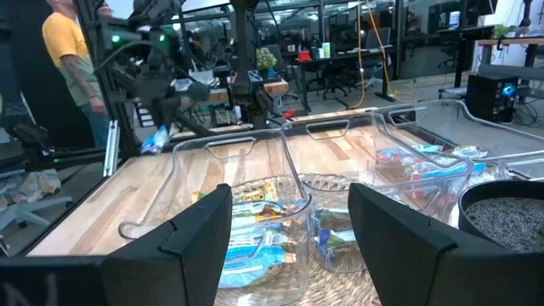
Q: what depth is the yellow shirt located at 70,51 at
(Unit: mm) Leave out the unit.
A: 1601
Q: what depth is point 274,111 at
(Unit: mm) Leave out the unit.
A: 785
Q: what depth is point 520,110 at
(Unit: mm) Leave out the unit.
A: 2718
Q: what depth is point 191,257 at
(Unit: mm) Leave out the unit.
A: 64
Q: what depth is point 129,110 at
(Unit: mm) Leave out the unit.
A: 715
